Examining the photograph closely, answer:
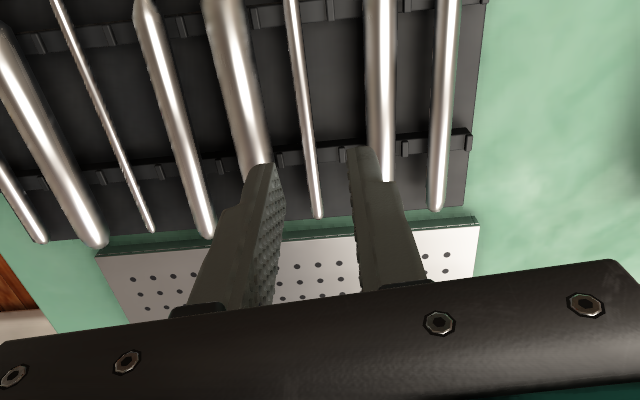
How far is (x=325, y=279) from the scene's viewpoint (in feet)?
0.921

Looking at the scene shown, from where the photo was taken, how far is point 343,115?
0.729 feet

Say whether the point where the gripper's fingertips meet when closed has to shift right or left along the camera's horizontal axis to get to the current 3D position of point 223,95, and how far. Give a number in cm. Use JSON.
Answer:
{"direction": "left", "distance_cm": 4.5}

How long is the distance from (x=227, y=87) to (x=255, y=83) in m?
0.014

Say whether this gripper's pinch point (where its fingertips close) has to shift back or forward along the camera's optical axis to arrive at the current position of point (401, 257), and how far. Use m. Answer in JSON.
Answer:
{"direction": "back", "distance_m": 0.063}

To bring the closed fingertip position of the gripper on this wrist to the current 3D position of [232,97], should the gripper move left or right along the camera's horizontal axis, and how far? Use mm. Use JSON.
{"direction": "left", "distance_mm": 40}

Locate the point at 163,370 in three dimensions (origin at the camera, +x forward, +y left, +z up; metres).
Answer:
(0.061, 0.025, -0.027)

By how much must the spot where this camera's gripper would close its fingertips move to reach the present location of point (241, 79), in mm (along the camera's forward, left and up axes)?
(30, 35, 48)

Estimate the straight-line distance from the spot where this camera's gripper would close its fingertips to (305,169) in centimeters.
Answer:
7.2

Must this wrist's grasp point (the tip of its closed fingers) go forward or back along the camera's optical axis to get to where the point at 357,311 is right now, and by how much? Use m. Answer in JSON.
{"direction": "back", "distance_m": 0.090}

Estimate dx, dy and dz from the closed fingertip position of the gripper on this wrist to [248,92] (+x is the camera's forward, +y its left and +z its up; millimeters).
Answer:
(34, 33, 43)

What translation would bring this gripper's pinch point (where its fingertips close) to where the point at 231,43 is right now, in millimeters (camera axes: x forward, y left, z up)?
(21, 38, 61)

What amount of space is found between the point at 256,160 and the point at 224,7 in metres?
0.073

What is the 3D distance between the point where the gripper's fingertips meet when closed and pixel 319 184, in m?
0.076

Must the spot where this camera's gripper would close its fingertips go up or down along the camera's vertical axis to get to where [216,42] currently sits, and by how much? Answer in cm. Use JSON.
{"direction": "up", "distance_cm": 6.2}

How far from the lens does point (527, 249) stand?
0.924 ft

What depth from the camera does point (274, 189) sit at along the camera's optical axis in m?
0.141

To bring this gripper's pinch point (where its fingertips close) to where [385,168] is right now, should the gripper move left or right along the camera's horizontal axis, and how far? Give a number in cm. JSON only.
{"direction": "right", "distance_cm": 3.8}

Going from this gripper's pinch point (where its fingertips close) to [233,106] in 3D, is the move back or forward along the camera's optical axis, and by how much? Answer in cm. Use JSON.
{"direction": "forward", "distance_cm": 3.7}
